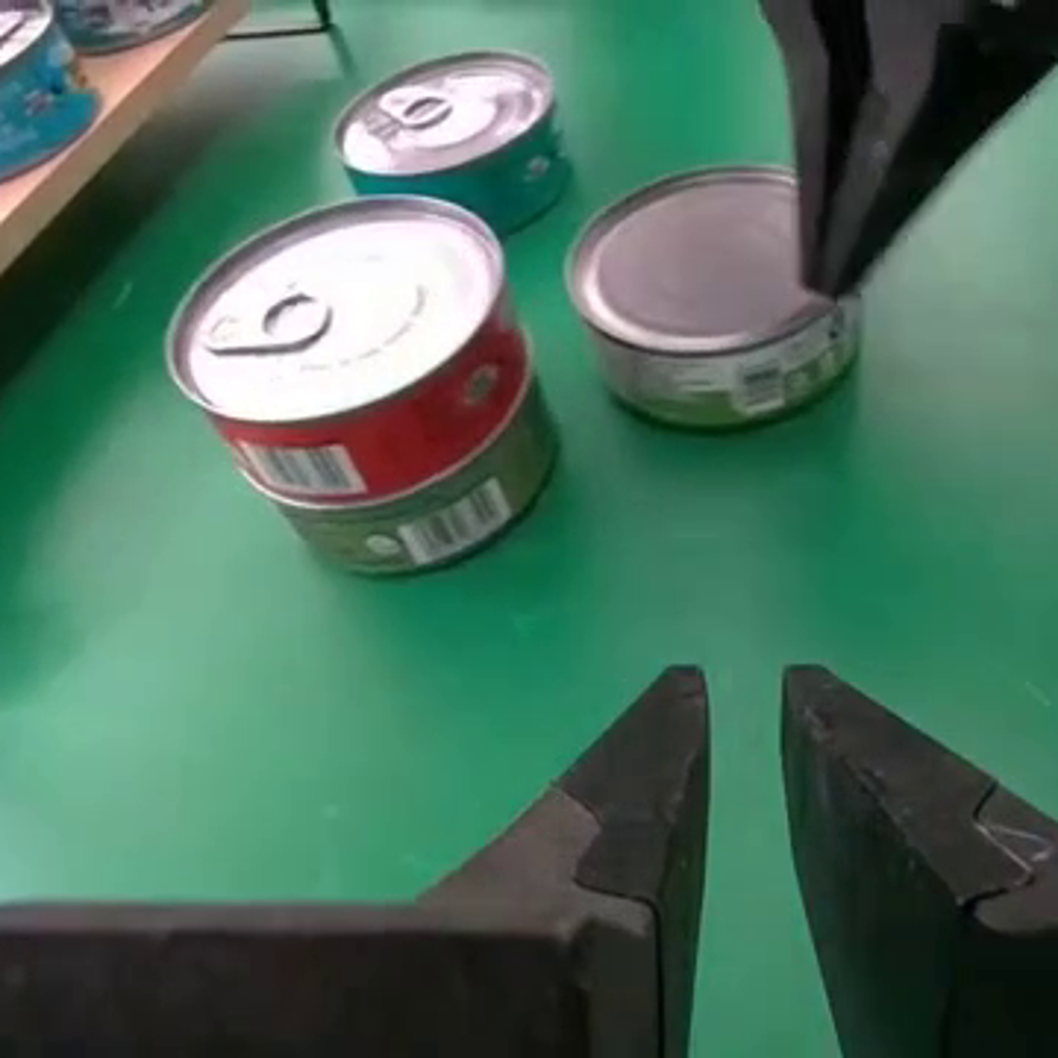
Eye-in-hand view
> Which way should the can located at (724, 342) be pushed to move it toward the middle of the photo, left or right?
left
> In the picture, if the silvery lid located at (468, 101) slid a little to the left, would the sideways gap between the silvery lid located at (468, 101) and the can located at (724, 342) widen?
yes
